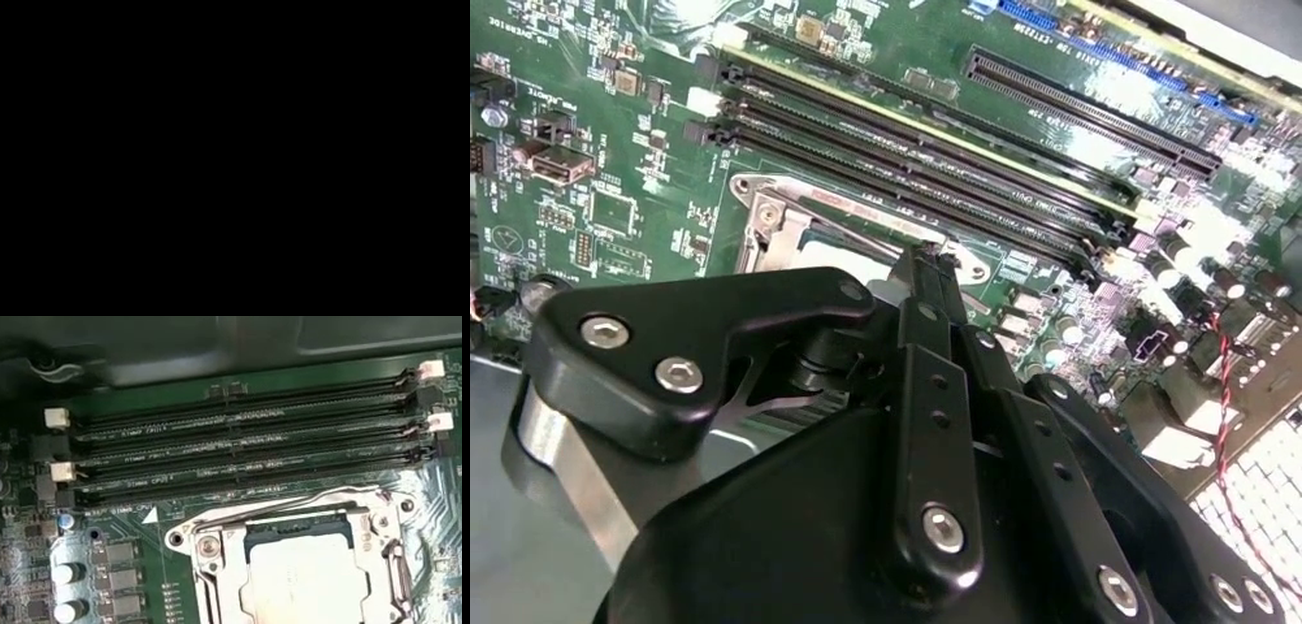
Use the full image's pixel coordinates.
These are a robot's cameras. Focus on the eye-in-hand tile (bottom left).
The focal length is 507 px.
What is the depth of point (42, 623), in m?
0.199
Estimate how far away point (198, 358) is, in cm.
19.5
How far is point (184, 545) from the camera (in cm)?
20.1
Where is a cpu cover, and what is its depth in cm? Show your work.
Location: (217, 616)
Opposite edges: (198, 605), (410, 578)
Apparent span = √((410 − 198)² + (605 − 578)²) = 214 px
Actual span ≈ 8.4 cm
Distance = focal length × actual span / apparent span = 507 × 8.4 / 214 = 19.9 cm
